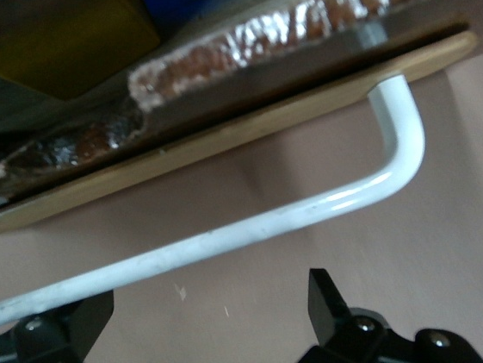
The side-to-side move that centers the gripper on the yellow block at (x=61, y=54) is 2.4 inches to the left.
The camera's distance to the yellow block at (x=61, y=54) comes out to 5.4 inches.
